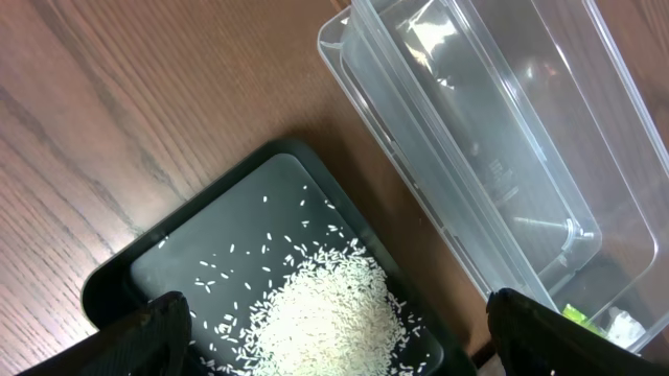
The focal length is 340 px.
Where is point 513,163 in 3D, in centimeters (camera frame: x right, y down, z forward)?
(17.1, -2.5, 32.7)

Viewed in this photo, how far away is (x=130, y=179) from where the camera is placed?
26.2cm

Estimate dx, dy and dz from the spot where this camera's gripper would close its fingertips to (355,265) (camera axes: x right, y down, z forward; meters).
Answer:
(0.017, 0.034, 0.206)

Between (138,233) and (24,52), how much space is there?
153mm

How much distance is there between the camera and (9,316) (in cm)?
25.1

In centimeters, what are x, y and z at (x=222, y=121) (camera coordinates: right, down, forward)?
(-9.3, -5.4, 27.3)

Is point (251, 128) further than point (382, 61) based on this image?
Yes

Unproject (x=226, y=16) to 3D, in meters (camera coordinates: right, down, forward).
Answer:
(-0.089, -0.139, 0.270)

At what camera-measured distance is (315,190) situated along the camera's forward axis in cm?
29.0

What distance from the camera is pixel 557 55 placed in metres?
0.34

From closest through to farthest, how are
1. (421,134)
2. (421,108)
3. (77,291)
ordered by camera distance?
1. (421,108)
2. (421,134)
3. (77,291)

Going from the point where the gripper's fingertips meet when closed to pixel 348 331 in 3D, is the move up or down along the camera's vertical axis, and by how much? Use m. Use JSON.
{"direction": "down", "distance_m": 0.094}

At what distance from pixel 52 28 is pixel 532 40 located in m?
0.41

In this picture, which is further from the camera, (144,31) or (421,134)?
(144,31)

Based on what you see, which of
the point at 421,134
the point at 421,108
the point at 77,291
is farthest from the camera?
the point at 77,291

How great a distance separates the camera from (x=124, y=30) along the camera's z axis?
25.6cm

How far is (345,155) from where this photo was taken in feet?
0.97

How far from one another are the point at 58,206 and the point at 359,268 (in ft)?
0.79

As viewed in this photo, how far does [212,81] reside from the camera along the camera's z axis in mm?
270

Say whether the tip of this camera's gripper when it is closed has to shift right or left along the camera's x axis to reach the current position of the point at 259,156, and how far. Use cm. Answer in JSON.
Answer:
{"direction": "left", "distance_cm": 6.2}

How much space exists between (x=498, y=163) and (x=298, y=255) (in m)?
0.21

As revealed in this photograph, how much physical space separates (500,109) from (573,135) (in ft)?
0.30

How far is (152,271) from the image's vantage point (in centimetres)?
26.9

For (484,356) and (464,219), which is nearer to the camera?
(464,219)

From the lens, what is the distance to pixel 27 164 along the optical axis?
0.25 m

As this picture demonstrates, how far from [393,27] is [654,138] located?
1.022 feet

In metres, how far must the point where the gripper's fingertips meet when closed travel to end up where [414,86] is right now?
0.15
